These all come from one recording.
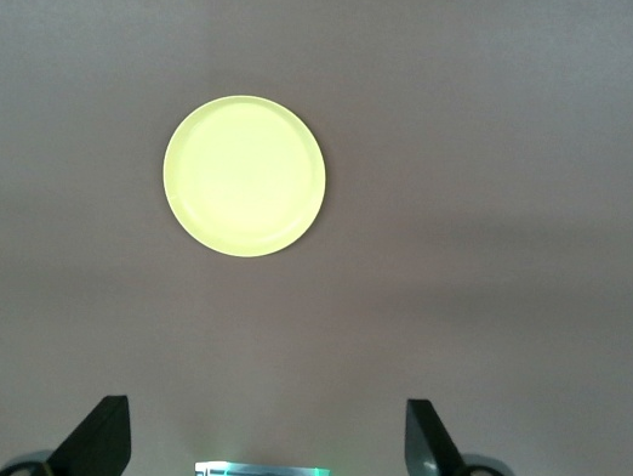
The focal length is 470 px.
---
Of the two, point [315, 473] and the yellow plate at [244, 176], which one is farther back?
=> Point [315, 473]
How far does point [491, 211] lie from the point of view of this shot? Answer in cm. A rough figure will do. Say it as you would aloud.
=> Fifty-seven centimetres
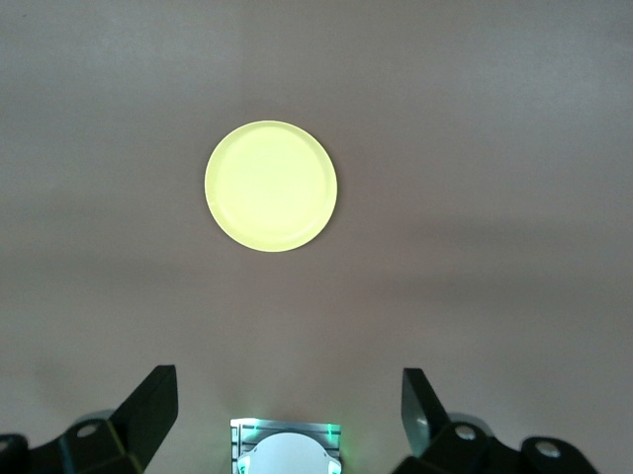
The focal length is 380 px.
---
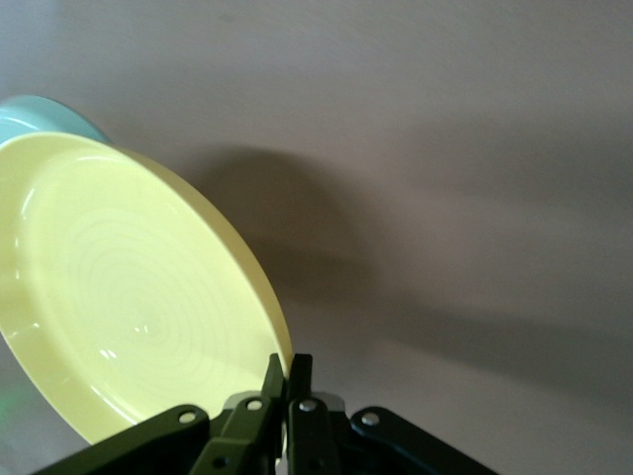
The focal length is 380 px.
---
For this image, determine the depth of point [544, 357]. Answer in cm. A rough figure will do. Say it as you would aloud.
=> Nineteen centimetres
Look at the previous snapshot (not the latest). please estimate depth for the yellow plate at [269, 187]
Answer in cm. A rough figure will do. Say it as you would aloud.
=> Fifty-five centimetres
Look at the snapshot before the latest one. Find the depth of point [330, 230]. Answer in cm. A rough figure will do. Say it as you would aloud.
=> Fifty-seven centimetres
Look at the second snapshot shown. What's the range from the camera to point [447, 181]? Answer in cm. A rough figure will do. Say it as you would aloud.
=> Fifty-five centimetres
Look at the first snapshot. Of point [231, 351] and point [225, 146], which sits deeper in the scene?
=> Point [231, 351]
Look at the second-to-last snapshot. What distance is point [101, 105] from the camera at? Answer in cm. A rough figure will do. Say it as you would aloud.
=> Fifty-two centimetres
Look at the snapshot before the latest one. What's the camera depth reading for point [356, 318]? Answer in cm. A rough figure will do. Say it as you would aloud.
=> Sixty-one centimetres
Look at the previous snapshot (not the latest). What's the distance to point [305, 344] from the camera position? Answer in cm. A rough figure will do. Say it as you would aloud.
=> Sixty-three centimetres
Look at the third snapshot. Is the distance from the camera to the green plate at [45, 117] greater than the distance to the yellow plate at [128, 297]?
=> Yes
